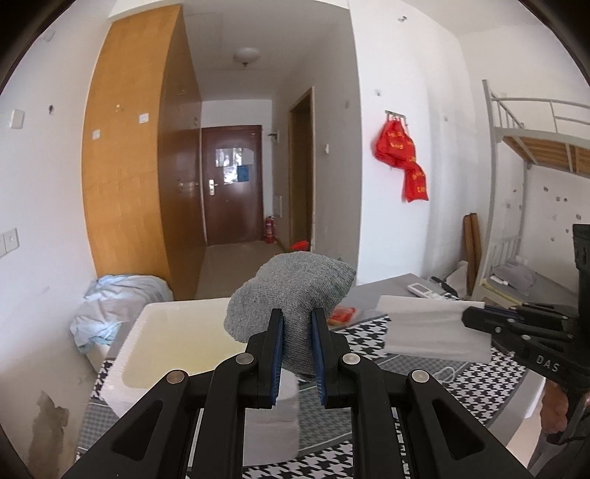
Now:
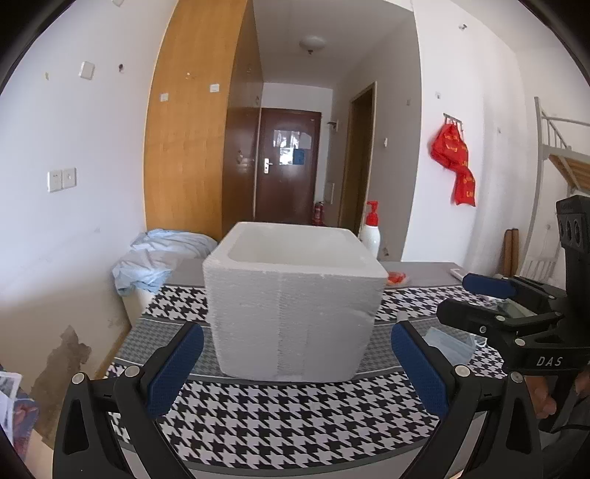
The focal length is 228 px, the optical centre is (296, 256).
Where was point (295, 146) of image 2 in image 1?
[238, 163]
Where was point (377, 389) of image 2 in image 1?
[325, 463]
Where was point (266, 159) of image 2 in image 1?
[211, 180]
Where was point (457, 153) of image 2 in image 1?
[403, 150]
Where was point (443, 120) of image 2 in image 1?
[385, 118]
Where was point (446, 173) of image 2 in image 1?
[393, 172]
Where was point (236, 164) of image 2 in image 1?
[177, 193]
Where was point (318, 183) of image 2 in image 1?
[265, 198]
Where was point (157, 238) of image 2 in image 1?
[108, 285]
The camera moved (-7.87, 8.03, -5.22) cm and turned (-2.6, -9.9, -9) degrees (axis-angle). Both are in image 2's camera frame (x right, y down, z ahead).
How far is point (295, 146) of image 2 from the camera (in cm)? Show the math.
Match in image 1: (238, 163)
Lens distortion: too large to triangulate
Depth by eye ~ 356.1 cm
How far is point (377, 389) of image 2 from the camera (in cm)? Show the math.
Match in image 1: (325, 463)
Lens distortion: too large to triangulate
Depth by eye ~ 25.3 cm
